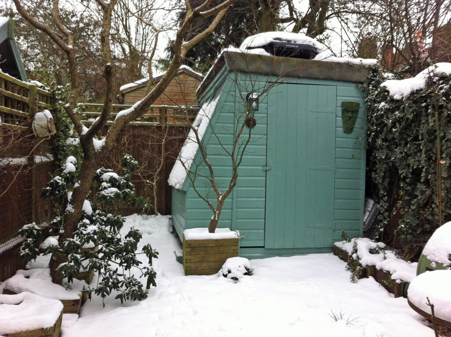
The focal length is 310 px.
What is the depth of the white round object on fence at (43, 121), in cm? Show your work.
Edge pixels: (38, 112), (46, 137)
Physical size ≈ 30.8 cm
Size in pixels = √((46 - 38)² + (137 - 112)²) = 26 px
Depth = focal length × physical size / size in pixels = 310 × 30.8 / 26 = 367.2 cm
